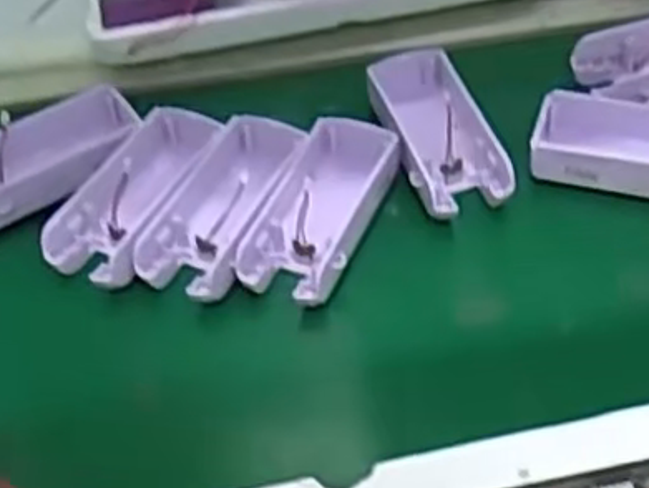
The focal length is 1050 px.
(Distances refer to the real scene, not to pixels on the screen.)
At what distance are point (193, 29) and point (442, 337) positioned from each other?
23.2 cm

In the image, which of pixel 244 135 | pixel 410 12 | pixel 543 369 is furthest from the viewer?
pixel 410 12

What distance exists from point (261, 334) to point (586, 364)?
0.157 metres

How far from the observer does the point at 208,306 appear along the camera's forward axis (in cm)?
51.2

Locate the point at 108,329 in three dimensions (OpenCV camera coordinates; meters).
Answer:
(-0.109, 0.043, 0.534)

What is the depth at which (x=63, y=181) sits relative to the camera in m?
0.555

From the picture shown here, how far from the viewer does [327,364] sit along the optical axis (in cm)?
50.5

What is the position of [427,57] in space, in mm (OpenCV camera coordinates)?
(57, -103, 584)

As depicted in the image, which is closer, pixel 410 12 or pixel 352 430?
pixel 352 430

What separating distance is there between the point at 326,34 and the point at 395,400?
23.8cm

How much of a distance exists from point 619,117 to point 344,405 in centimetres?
20.9

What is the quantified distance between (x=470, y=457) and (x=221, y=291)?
14.8 centimetres

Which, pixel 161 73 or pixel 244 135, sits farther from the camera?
pixel 161 73

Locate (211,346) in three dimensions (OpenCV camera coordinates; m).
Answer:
(-0.055, 0.050, 0.515)

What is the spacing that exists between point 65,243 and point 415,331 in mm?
180

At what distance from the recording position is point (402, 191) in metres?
0.547

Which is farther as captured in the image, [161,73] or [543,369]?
[161,73]

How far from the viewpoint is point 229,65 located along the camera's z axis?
0.635 m

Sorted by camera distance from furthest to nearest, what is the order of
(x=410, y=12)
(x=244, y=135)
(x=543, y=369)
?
(x=410, y=12)
(x=244, y=135)
(x=543, y=369)

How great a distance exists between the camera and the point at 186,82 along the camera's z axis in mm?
636

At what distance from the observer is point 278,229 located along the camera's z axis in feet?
1.703

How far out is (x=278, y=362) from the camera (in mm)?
507

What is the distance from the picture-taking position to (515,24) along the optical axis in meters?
0.633
